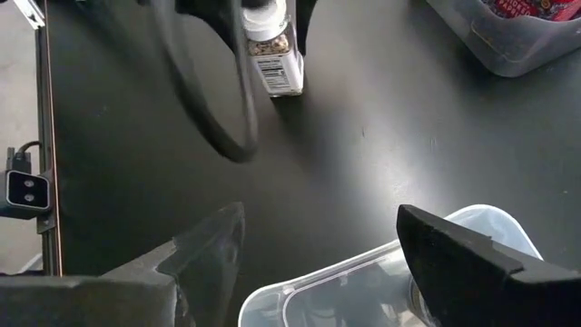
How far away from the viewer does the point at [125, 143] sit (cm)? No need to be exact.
37 cm
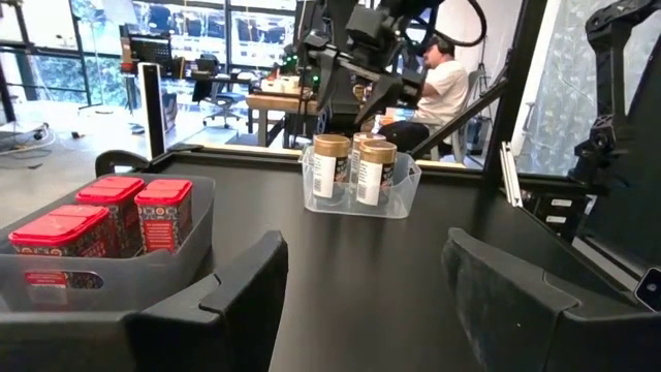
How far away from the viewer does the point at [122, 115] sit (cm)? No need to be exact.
356 cm
